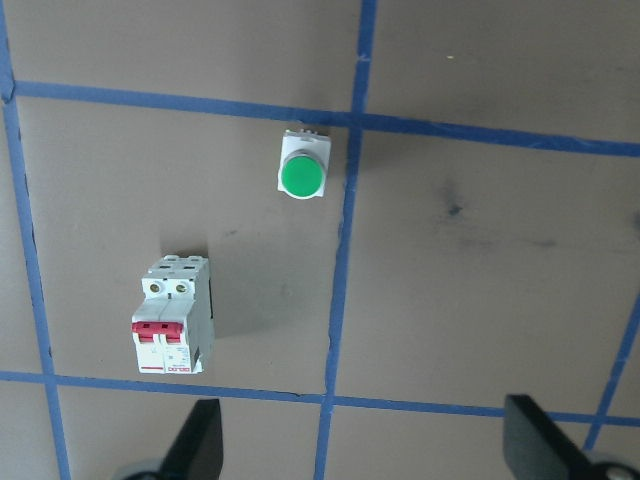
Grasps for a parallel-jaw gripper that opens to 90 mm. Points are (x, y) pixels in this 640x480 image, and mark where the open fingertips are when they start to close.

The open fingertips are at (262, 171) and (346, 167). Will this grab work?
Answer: Yes

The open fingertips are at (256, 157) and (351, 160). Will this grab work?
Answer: Yes

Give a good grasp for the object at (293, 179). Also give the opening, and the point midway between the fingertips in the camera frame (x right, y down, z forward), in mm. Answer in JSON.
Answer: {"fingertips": [[266, 166], [341, 167]], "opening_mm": 48, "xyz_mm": [-14, -45, 298]}

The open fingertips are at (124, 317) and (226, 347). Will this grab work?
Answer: Yes

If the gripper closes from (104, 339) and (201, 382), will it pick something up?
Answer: No

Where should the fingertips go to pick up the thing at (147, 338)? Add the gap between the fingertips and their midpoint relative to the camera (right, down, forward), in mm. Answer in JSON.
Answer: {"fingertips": [[122, 296], [223, 341]], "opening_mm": 75, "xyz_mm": [-104, 57, 318]}

